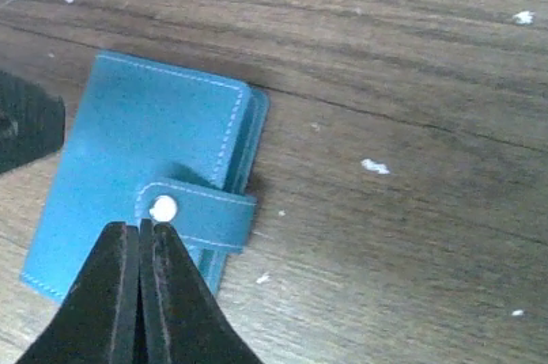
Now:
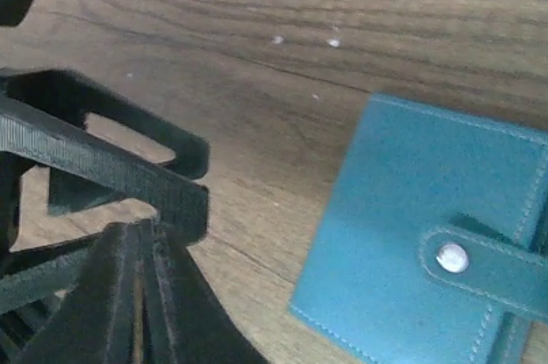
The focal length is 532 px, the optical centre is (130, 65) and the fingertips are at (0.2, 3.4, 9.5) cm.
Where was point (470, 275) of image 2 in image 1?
[178, 221]
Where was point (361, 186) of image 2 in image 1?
[88, 144]
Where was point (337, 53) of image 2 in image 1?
[72, 10]
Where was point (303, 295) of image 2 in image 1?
[35, 260]
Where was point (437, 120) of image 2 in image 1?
[152, 73]
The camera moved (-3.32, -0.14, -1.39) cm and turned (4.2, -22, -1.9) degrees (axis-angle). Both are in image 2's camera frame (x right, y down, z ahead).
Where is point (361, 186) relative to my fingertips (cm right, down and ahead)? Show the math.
Match in image 1: (88, 144)
Lens distortion: small
With the camera's turn undone = (88, 144) rotated by (-4.2, 22, 1.9) degrees = (295, 191)
Disparity in x = 295 − 361 = -66 px
Pixels from centre = 295 − 130 = 165 px
Depth = (focal length × move right − pixels from centre × move ahead) / disparity = (532 × (-3.32) − 165 × (-1.39)) / (-66) = (-1766.24 − (-229.35)) / (-66) = -1536.89 / (-66) = 23.3 cm
Right of the camera = (x − centre x) × depth / focal length = (361 − 130) × 23.3 / 532 = 10.1 cm
Down from the camera = (y − centre y) × depth / focal length = (186 − 65) × 23.3 / 532 = 5.3 cm
Offset = (right, down, depth) − fingertips = (10.1, 5.3, 23.3) − (0.2, 3.4, 9.5) = (9.9, 1.9, 13.8) cm
If I closed now, would that point be between the fingertips? no
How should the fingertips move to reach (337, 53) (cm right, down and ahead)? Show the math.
Match in image 1: (72, 10)
Lens distortion: small
With the camera's turn undone = (72, 10) rotated by (-4.2, 22, 1.9) degrees = (281, 50)
Disparity in x = 281 − 337 = -56 px
Pixels from centre = 281 − 130 = 151 px
Depth = (focal length × move right − pixels from centre × move ahead) / disparity = (532 × (-3.32) − 151 × (-1.39)) / (-56) = (-1766.24 − (-209.89)) / (-56) = -1556.35 / (-56) = 27.8 cm
Right of the camera = (x − centre x) × depth / focal length = (337 − 130) × 27.8 / 532 = 10.8 cm
Down from the camera = (y − centre y) × depth / focal length = (53 − 65) × 27.8 / 532 = -0.6 cm
Offset = (right, down, depth) − fingertips = (10.8, -0.6, 27.8) − (0.2, 3.4, 9.5) = (10.6, -4.0, 18.3) cm
If I closed now, would that point be between the fingertips? no
